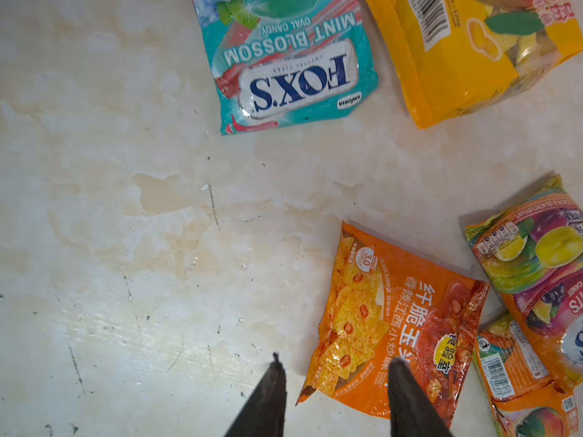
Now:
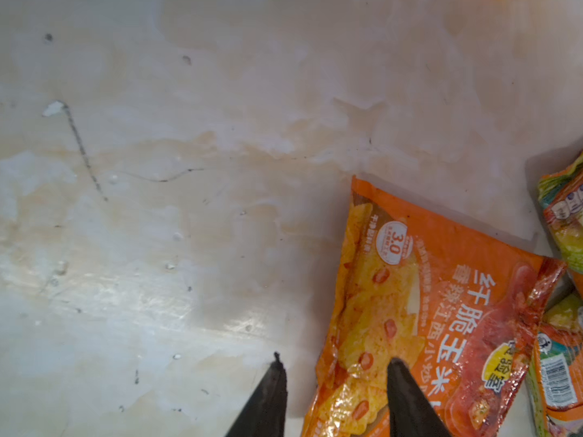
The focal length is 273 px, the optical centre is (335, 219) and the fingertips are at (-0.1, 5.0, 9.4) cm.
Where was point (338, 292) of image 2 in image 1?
[333, 286]
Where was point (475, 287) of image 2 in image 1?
[421, 292]
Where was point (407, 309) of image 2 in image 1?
[375, 301]
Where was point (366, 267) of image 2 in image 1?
[349, 272]
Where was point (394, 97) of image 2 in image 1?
[368, 180]
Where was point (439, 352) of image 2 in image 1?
[400, 337]
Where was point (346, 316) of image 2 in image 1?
[337, 301]
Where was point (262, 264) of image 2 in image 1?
[291, 269]
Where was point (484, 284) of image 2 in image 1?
[427, 291]
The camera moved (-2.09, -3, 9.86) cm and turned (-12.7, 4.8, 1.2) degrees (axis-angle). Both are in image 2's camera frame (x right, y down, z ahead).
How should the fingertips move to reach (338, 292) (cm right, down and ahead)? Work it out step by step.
Match in image 1: (333, 286)
Lens distortion: small
Corrected for the turn = (333, 286) rotated by (12.7, -4.8, -1.2) degrees = (311, 225)
Shift in y = 225 - 292 = -67 px
Pixels from centre = 225 - 219 = 6 px
Depth = (focal length * move down - pixels from centre * move ahead) / shift = (273 * (-3) - 6 * 9.86) / (-67) = (-819 - 59.16) / (-67) = -878.16 / (-67) = 13.1 cm
Right of the camera ~ 0.2 cm
Down from the camera ~ 3.3 cm
From the fingertips = (right, down, depth) - fingertips = (0.2, 3.3, 13.1) - (-0.1, 5.0, 9.4) = (0.3, -1.7, 3.7) cm
If I closed now, would that point be between the fingertips? no
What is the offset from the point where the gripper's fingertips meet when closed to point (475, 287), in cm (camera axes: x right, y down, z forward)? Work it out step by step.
Match in image 1: (421, 292)
Lens distortion: small
Corrected for the turn = (421, 292) rotated by (12.7, -4.8, -1.2) degrees = (395, 227)
Shift in x = 395 - 475 = -80 px
Pixels from centre = 395 - 335 = 60 px
Depth = (focal length * move right - pixels from centre * move ahead) / shift = (273 * (-2.09) - 60 * 9.86) / (-80) = (-570.57 - 591.6) / (-80) = -1162.17 / (-80) = 14.5 cm
Right of the camera ~ 7.5 cm
Down from the camera ~ 3.4 cm
From the fingertips = (right, down, depth) - fingertips = (7.5, 3.4, 14.5) - (-0.1, 5.0, 9.4) = (7.6, -1.6, 5.1) cm
If I closed now, would that point be between the fingertips? no
